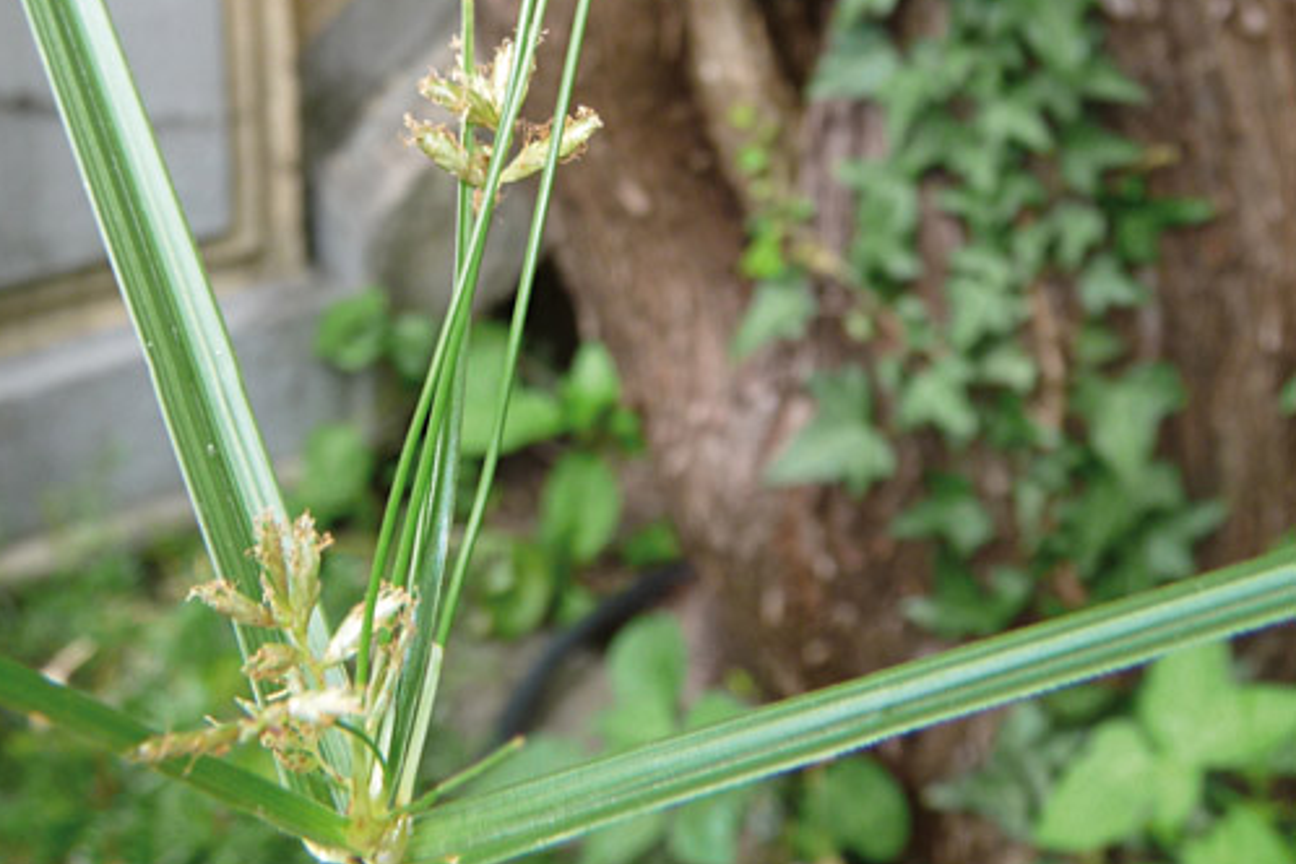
The ivy leaf at <836, 438> is how far from the black hose at <584, 638>? (Unit: inches) A rough figure will do. Answer in a sentence.
It comes to 13 inches.
From this vantage point, how far off is the broad green leaf at <1102, 792>? (Unit: inches) A rough figure will do. Tell me briefly.
39 inches.
how wide is the ivy leaf at <836, 438>, more than 4 inches? True or false?
false
Which one is more distant from the lens: the black hose at <584, 638> or the ivy leaf at <836, 438>? Answer in a sentence.
The black hose is deeper.
